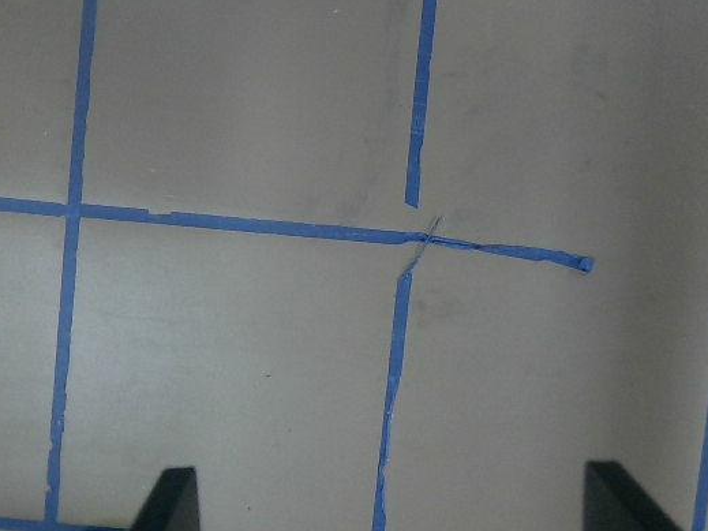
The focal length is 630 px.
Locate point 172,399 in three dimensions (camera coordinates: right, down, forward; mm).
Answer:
(-134, 99, 467)

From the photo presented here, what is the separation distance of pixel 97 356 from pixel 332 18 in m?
0.300

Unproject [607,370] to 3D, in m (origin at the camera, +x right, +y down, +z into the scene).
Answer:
(0.187, 0.077, 0.474)

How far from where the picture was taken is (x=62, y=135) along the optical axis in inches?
17.78

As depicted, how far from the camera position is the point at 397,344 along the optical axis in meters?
0.469

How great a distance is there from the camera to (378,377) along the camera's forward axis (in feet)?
1.542

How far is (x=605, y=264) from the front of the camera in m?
0.468

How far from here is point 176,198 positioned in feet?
1.499

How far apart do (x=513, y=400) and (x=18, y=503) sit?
376mm

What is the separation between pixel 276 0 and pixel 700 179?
334 millimetres

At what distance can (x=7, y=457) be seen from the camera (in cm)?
46.7

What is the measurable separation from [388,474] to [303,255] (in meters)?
0.174

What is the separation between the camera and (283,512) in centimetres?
47.5

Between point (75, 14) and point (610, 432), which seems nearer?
point (75, 14)

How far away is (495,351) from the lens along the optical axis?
0.471 meters

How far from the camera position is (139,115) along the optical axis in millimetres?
452

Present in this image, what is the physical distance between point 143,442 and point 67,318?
108 millimetres

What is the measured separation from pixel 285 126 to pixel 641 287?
0.286 metres

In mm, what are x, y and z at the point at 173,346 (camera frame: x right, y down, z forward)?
(-132, 59, 464)
